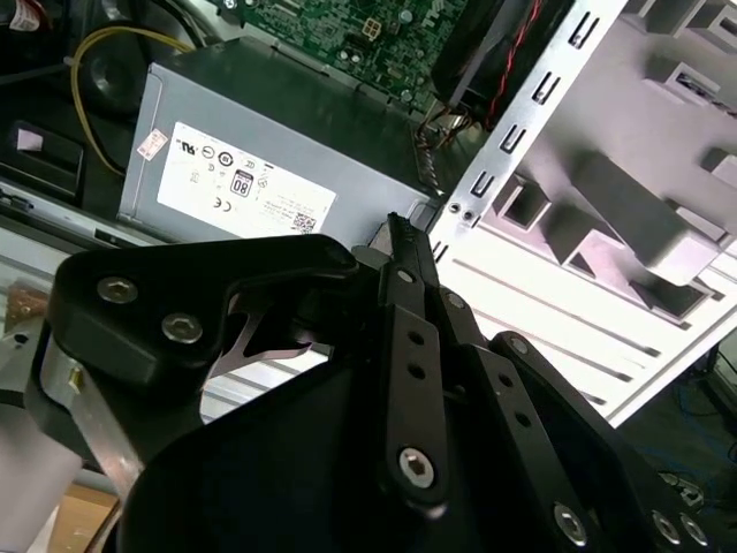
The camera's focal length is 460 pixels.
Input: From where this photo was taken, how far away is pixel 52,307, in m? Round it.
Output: From the viewpoint of this photo, pixel 52,307 is 0.07 m away.
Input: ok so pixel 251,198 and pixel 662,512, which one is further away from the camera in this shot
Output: Of pixel 251,198 and pixel 662,512, the more remote from the camera is pixel 251,198.
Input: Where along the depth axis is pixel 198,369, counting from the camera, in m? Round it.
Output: The depth at pixel 198,369 is 0.07 m.
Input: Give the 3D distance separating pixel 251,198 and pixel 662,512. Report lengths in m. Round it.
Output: Pixel 251,198 and pixel 662,512 sit about 0.19 m from each other.
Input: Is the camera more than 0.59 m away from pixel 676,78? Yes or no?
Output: No
